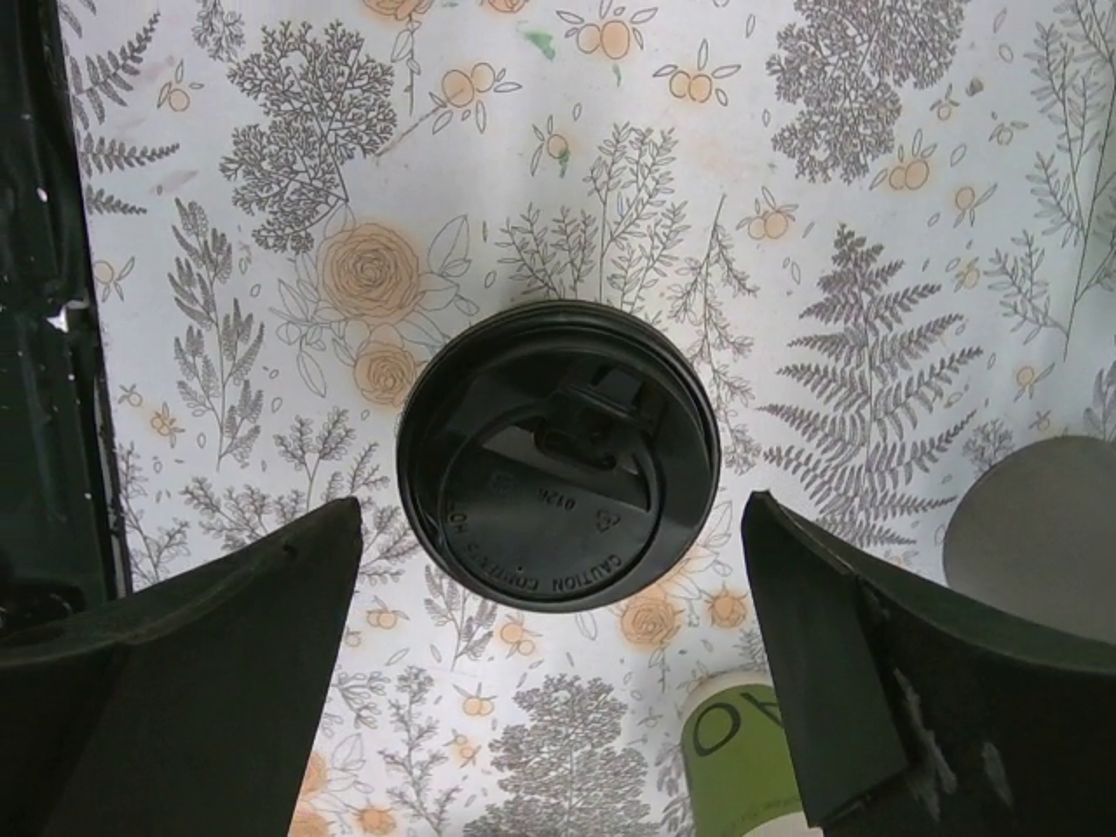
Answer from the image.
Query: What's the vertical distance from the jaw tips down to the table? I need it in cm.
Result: The drop is 14.9 cm.
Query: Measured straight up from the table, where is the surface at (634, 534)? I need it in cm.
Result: It's 12.2 cm up.
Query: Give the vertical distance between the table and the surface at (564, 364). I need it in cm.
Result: It's 12.4 cm up.
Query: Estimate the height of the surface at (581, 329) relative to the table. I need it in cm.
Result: Its height is 11.9 cm.
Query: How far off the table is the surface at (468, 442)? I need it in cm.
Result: Its height is 12.1 cm.
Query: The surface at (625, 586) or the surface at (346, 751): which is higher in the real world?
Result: The surface at (625, 586) is higher.
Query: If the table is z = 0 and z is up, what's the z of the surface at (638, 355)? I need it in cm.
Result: It's 12.3 cm up.
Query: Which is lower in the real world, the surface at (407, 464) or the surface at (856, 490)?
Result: The surface at (856, 490) is lower.
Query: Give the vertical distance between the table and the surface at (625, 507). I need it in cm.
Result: Its height is 12.2 cm.
